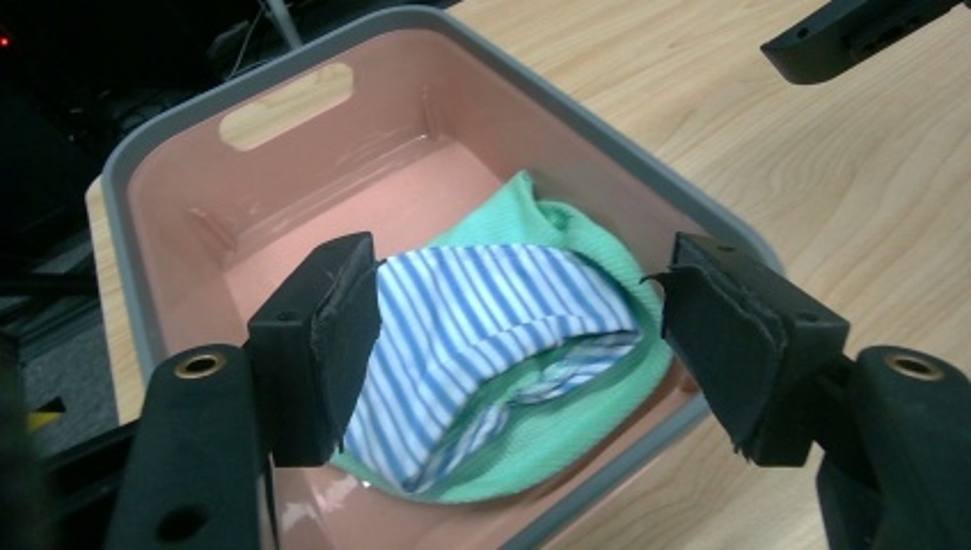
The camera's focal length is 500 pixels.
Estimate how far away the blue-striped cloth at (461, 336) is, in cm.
24.2
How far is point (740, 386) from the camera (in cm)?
8.1
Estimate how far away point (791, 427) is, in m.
0.075
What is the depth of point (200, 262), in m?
0.278
